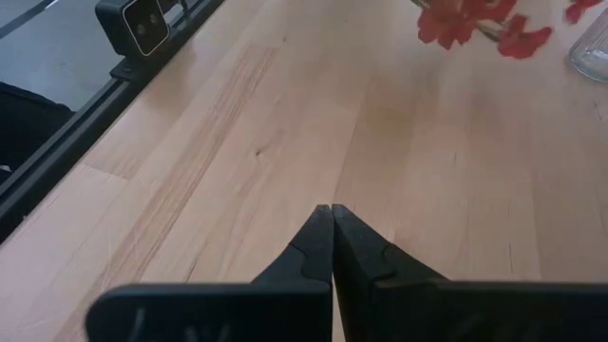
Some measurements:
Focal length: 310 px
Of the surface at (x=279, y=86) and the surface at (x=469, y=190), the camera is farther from the surface at (x=279, y=86).
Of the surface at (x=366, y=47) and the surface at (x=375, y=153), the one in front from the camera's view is the surface at (x=375, y=153).
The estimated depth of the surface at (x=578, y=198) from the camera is 224mm.
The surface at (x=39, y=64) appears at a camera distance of 1362mm.
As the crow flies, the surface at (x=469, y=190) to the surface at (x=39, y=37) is 1962mm.
